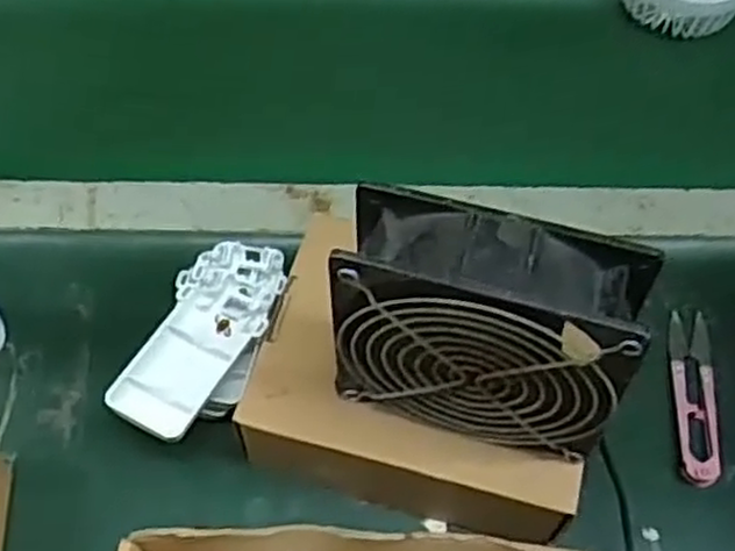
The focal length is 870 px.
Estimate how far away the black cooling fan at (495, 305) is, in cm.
36.6
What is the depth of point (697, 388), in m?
0.471
